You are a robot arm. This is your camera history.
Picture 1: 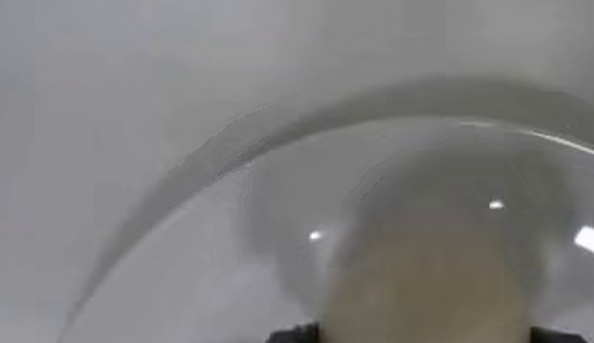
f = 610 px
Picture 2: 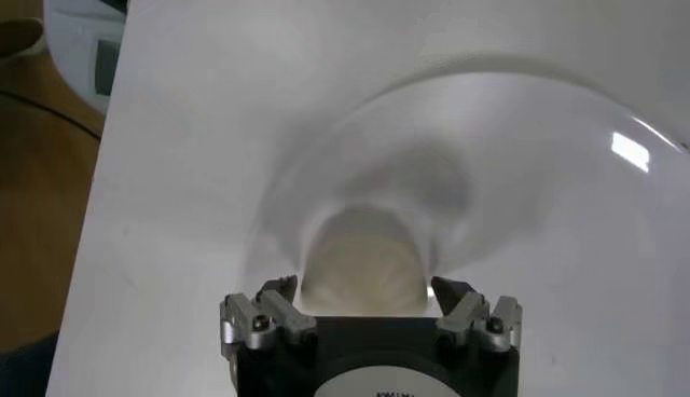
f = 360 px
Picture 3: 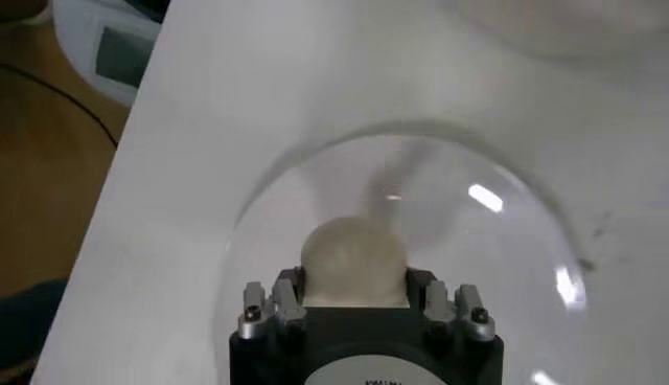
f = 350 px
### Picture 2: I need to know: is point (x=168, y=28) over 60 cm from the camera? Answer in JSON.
{"estimate": false}

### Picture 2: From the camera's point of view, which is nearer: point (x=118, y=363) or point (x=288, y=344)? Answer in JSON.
{"estimate": "point (x=288, y=344)"}

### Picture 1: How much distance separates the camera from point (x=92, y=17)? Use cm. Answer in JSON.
{"estimate_cm": 27.3}

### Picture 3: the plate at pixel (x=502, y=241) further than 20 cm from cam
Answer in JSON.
{"estimate": true}

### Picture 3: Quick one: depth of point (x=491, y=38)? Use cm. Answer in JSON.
{"estimate_cm": 31.7}

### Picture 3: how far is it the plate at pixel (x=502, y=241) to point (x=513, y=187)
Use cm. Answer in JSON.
{"estimate_cm": 4.8}

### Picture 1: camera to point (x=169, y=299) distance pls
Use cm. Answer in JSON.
{"estimate_cm": 23.6}

